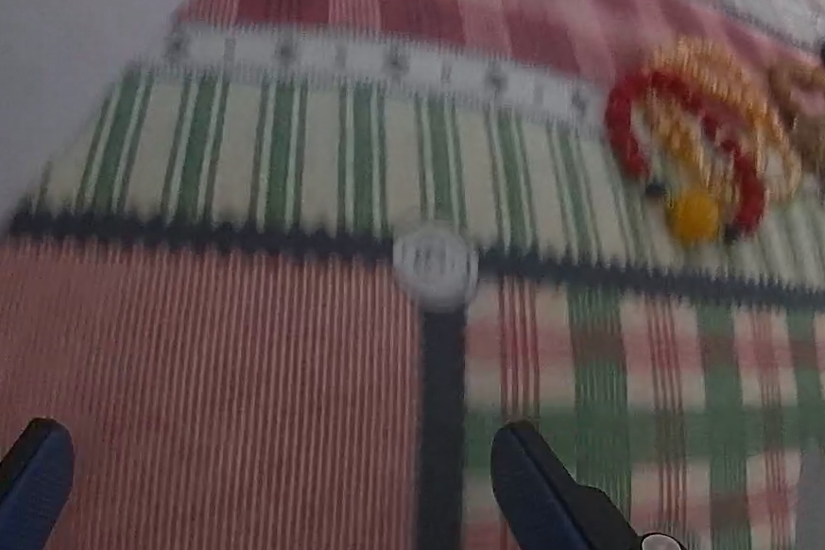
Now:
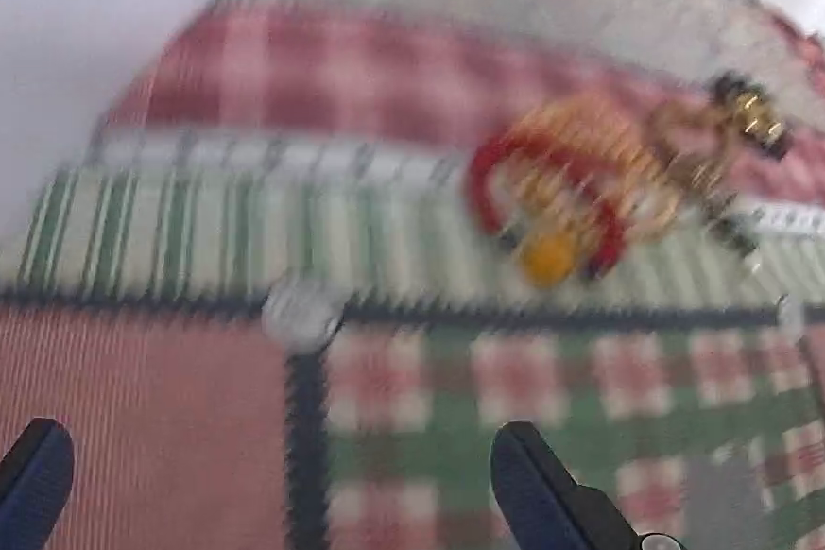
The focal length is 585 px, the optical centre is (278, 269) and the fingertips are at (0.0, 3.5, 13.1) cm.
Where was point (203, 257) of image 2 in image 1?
[316, 185]
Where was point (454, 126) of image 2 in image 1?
[586, 54]
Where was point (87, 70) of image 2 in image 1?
out of view
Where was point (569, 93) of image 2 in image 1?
[694, 33]
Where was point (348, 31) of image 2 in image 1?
out of view
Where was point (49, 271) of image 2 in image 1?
[118, 194]
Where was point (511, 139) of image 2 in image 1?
[652, 74]
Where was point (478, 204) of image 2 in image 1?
[623, 146]
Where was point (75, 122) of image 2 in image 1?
[145, 18]
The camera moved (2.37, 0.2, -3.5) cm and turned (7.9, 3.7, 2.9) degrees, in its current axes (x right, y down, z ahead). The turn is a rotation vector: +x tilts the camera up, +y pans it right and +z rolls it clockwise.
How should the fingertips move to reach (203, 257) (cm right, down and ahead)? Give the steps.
In image 1: (316, 185)
Lens distortion: small
With the camera's turn undone = (316, 185) rotated by (-7.9, -3.7, -2.9) degrees = (276, 265)
Disparity in x = 276 - 203 = 73 px
Pixels from centre = 276 - 278 = -2 px
Depth = (focal length * move right - pixels from centre * move ahead) / disparity = (585 * 2.37 - (-2) * (-3.5)) / 73 = (1386.45 - 7) / 73 = 1379.45 / 73 = 18.9 cm
Right of the camera = (x - centre x) * depth / focal length = (203 - 278) * 18.9 / 585 = -2.4 cm
Down from the camera = (y - centre y) * depth / focal length = (257 - 269) * 18.9 / 585 = -0.4 cm
Offset = (right, down, depth) - fingertips = (-2.4, -0.4, 18.9) - (0.0, 3.5, 13.1) = (-2.4, -3.9, 5.8) cm
Between the fingers? no
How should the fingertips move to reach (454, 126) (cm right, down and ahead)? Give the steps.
In image 1: (586, 54)
Lens distortion: too large to triangulate
Depth ≈ 23.4 cm
Right of the camera ≈ 7.4 cm
Down from the camera ≈ -6.1 cm
Offset = (right, down, depth) - fingertips = (7.4, -6.1, 23.4) - (0.0, 3.5, 13.1) = (7.4, -9.6, 10.3) cm
Between the fingers? no
